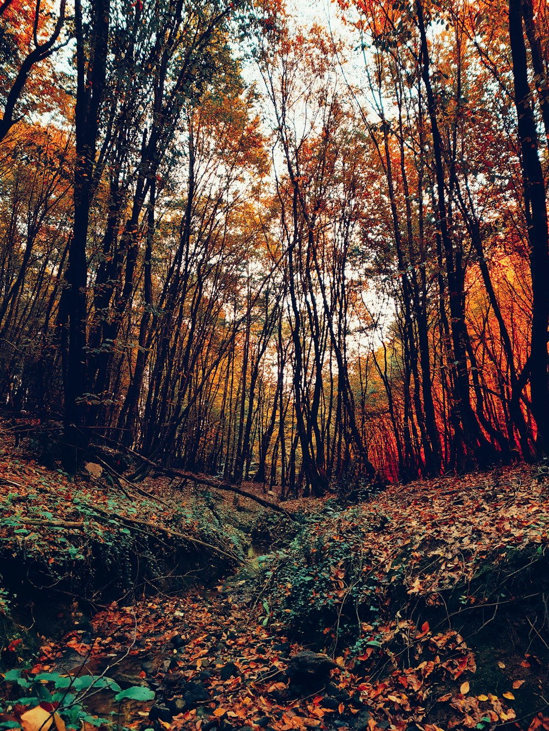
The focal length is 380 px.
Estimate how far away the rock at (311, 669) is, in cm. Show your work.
Edges: (288, 667), (337, 667)
Real size: about 38.5 cm
Apparent size = 337 - 288 = 49 px
Depth = focal length * real size / apparent size = 380 * 38.5 / 49 = 298.6 cm
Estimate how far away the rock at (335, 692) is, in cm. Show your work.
Edges: (325, 685), (347, 699)
Real size: about 19.7 cm
Apparent size = sqrt((347 - 325)^2 + (699 - 685)^2) = 26 px
Depth = focal length * real size / apparent size = 380 * 19.7 / 26 = 287.9 cm
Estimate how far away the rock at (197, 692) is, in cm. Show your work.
Edges: (182, 698), (206, 690)
Real size: about 19.6 cm
Apparent size = sqrt((206 - 182)^2 + (698 - 690)^2) = 25 px
Depth = focal length * real size / apparent size = 380 * 19.6 / 25 = 297.9 cm
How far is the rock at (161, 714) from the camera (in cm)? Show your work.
Edges: (148, 715), (171, 715)
Real size: about 16.7 cm
Apparent size = 171 - 148 = 23 px
Depth = focal length * real size / apparent size = 380 * 16.7 / 23 = 275.9 cm
